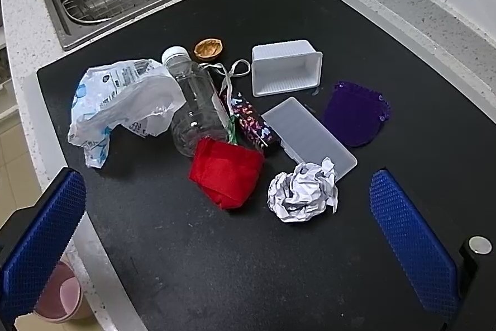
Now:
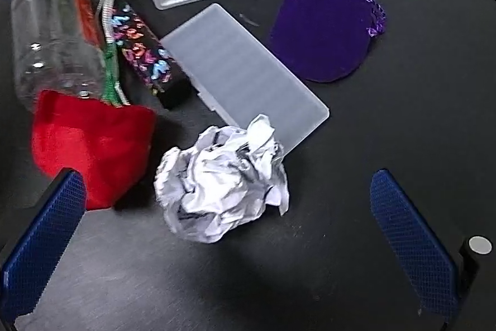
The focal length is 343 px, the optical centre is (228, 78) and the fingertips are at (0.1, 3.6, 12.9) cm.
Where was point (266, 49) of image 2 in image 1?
[321, 124]
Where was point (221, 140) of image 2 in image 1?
[305, 170]
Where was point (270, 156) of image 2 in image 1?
[333, 177]
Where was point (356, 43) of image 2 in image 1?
[372, 124]
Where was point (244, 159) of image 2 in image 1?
[321, 177]
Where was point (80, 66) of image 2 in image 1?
[220, 126]
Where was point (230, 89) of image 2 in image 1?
[303, 146]
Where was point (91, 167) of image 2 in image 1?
[234, 181]
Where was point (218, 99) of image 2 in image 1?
[297, 151]
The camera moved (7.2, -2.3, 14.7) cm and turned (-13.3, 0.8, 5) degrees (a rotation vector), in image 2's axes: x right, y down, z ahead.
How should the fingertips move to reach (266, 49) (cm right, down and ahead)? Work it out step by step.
In image 1: (321, 124)
Lens distortion: too large to triangulate
Depth by eye ≈ 20.8 cm
Right of the camera = (x - centre x) · depth / focal length = (266 - 228) · 20.8 / 343 = 2.3 cm
Down from the camera = (y - centre y) · depth / focal length = (49 - 78) · 20.8 / 343 = -1.8 cm
Offset = (right, down, depth) - fingertips = (2.3, -1.8, 20.8) - (0.1, 3.6, 12.9) = (2.2, -5.4, 7.9) cm
Between the fingers? no
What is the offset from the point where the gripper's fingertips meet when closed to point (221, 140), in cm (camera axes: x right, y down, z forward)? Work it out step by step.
In image 1: (305, 170)
Lens distortion: too large to triangulate
Depth by eye ≈ 15.4 cm
Right of the camera = (x - centre x) · depth / focal length = (221 - 228) · 15.4 / 343 = -0.3 cm
Down from the camera = (y - centre y) · depth / focal length = (140 - 78) · 15.4 / 343 = 2.8 cm
Offset = (right, down, depth) - fingertips = (-0.3, 2.8, 15.4) - (0.1, 3.6, 12.9) = (-0.4, -0.8, 2.5) cm
Between the fingers? no
